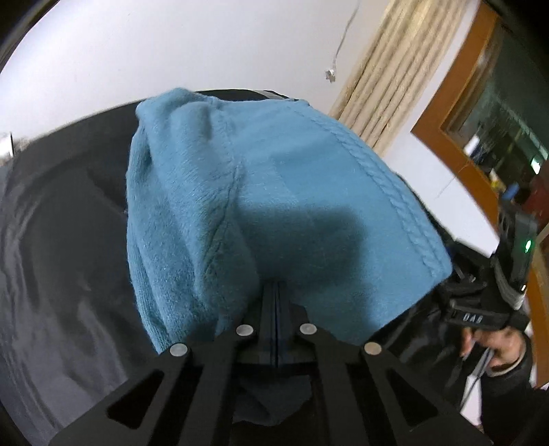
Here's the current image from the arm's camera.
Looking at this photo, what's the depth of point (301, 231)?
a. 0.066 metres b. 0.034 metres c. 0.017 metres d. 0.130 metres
d. 0.130 metres
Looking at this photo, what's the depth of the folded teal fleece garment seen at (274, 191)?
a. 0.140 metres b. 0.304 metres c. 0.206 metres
a. 0.140 metres
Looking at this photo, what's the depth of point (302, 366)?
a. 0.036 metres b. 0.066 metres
b. 0.066 metres
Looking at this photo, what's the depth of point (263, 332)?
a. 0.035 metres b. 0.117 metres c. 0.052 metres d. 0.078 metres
d. 0.078 metres
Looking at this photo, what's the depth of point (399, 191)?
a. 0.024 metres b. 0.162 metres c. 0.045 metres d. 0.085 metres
b. 0.162 metres
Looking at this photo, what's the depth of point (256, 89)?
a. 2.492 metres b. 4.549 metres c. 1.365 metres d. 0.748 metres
d. 0.748 metres
